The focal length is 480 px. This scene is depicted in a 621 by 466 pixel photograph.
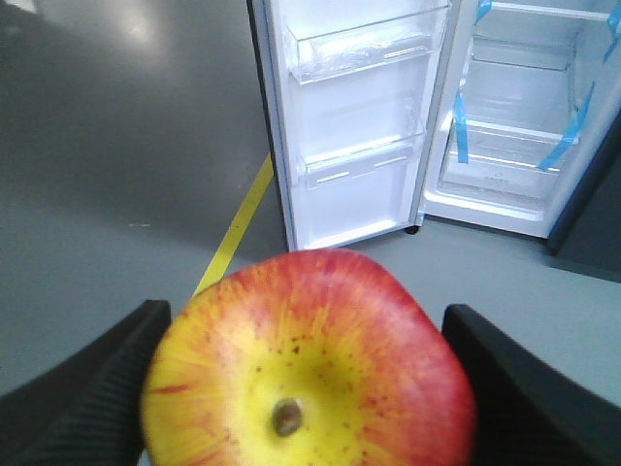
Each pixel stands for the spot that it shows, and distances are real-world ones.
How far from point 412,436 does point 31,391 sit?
2.55 inches

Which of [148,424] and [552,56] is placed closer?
[148,424]

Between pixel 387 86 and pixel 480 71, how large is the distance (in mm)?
618

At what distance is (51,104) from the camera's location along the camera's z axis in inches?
77.29

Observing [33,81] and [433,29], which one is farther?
[33,81]

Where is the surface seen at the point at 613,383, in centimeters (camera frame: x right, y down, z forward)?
(71.7, 39.2, 113.4)

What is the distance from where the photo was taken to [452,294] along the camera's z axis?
130.3 centimetres

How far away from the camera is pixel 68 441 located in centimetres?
7.0

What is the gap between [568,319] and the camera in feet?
4.072

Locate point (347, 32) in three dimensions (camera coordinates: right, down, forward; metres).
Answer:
(0.065, -0.308, 0.800)

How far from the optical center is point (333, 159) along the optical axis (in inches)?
41.17

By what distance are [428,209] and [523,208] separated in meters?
0.259

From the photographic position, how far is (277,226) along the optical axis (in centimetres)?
148.8

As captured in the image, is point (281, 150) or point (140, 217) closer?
point (281, 150)

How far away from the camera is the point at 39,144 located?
1.813 metres

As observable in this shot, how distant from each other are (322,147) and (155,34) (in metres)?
1.583

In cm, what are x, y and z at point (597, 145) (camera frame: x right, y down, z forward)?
(65.6, -16.5, 109.9)

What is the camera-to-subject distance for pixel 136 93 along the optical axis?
1971 millimetres

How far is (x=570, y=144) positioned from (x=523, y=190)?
20.1 centimetres

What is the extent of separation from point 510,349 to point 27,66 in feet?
8.273

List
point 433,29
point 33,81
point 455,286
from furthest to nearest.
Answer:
point 33,81 → point 455,286 → point 433,29

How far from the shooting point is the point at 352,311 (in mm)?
99

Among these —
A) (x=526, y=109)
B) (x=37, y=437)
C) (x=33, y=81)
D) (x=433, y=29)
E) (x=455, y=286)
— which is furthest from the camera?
(x=33, y=81)
